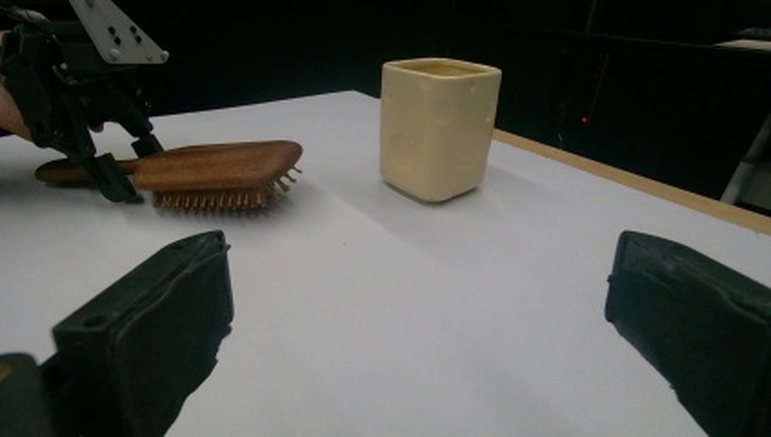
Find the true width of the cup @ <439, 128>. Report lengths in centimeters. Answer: ~10cm
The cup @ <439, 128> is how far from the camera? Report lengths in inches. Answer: ~12in
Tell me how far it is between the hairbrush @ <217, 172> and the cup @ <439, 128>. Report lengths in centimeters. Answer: ~18cm
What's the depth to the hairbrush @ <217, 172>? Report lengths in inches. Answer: ~12in
